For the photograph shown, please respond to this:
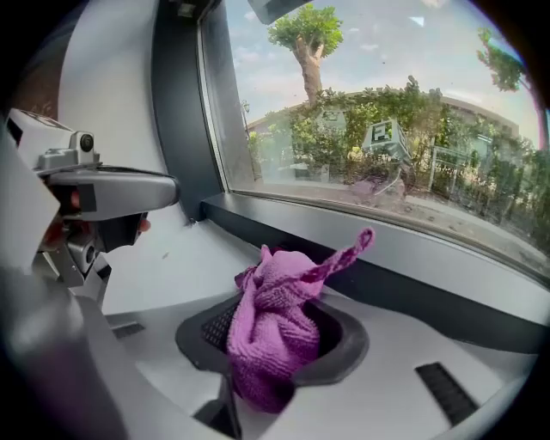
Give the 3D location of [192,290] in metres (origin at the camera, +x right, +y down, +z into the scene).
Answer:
(-0.112, 0.091, 0.147)

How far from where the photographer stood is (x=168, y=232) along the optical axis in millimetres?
296

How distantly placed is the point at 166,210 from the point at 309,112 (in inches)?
14.87

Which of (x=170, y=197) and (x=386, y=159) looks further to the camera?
(x=386, y=159)

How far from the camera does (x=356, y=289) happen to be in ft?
0.330

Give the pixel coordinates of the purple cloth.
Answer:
[272, 332]

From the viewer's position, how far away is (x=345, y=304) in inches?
4.54

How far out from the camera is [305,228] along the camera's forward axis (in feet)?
0.457

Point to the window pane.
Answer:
(388, 112)

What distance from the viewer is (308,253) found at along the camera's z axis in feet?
0.415

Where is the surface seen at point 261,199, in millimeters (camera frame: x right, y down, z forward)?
(-24, -45, 241)

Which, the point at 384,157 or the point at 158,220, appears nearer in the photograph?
the point at 384,157

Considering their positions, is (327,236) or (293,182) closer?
(327,236)

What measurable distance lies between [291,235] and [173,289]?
186 mm

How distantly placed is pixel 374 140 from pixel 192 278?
297 mm

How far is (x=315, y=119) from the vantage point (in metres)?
0.142

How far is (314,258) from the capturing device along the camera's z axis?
0.407 feet

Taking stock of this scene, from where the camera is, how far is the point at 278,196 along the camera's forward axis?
24.4cm

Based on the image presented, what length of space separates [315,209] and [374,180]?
0.275 feet
